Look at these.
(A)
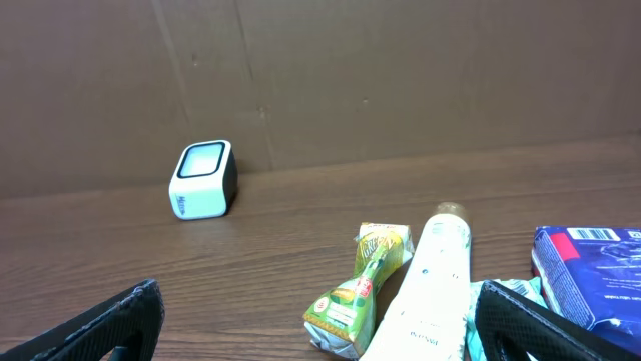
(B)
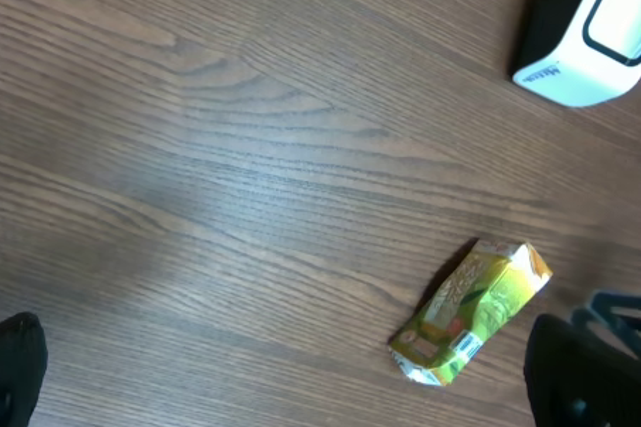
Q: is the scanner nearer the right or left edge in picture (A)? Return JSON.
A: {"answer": "left"}
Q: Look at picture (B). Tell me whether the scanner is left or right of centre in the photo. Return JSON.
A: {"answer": "right"}
